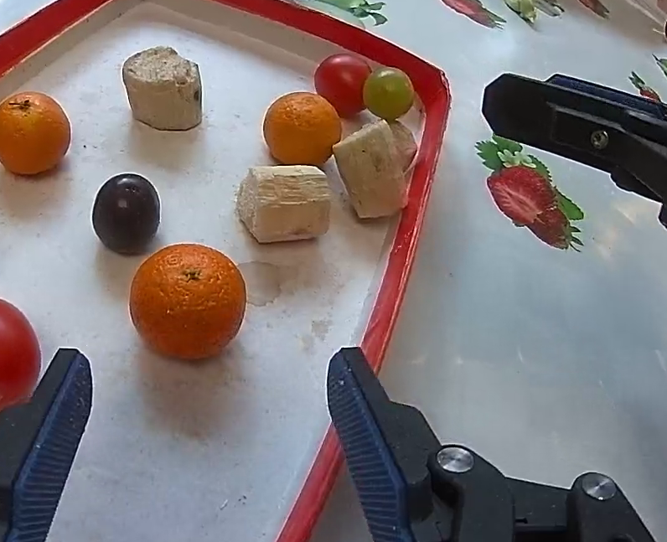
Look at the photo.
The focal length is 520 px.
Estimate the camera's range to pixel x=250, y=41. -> 286 mm.
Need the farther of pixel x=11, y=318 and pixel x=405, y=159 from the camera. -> Pixel x=405, y=159.
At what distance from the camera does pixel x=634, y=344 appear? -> 251 mm.
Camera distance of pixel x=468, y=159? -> 288 mm.
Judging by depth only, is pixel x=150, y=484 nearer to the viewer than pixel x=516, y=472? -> Yep.
